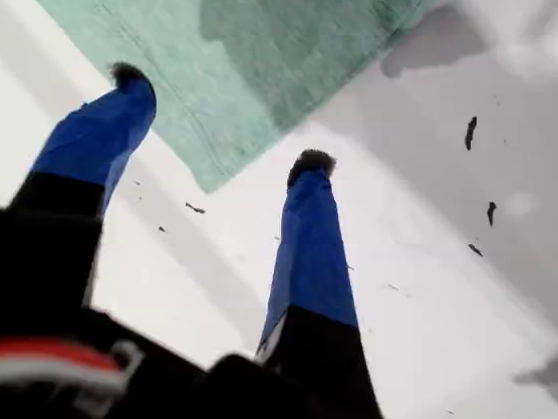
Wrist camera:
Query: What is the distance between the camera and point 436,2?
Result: about 143 millimetres
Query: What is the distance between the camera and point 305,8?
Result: about 169 millimetres
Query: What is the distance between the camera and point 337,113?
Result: about 181 millimetres
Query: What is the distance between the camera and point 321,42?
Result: about 174 millimetres
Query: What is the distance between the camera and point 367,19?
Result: about 160 millimetres
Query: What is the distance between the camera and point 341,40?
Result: about 169 millimetres
